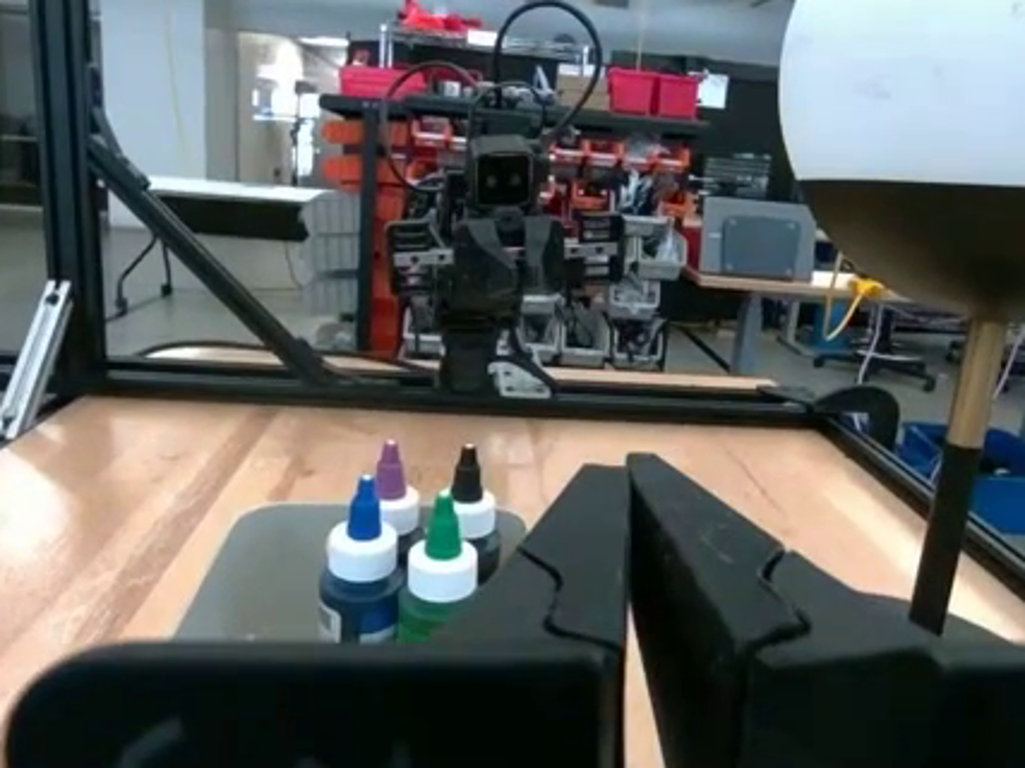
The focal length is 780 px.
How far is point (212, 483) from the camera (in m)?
0.56
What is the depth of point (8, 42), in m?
4.24
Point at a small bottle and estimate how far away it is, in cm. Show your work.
Pixel: (361, 582)
Endpoints: (327, 559), (397, 559)
Size in pixels = 397 - 327 = 70 px
Physical size ≈ 2.7 cm
Distance from the camera = focal length * physical size / size in pixels = 780 * 2.7 / 70 = 30.1 cm
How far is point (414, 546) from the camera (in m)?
0.31
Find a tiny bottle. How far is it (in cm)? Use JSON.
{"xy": [474, 500], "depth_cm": 34.8}
